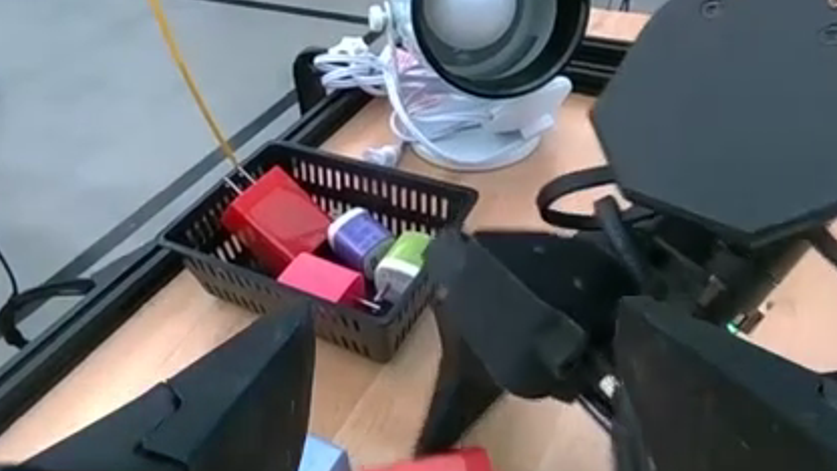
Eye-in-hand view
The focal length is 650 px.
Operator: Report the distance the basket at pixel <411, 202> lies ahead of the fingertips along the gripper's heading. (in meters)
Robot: 0.282 m forward.
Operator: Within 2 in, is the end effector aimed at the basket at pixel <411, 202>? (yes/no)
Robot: No.
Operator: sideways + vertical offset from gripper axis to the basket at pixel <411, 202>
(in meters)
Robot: 0.005 m left, then 0.079 m down.
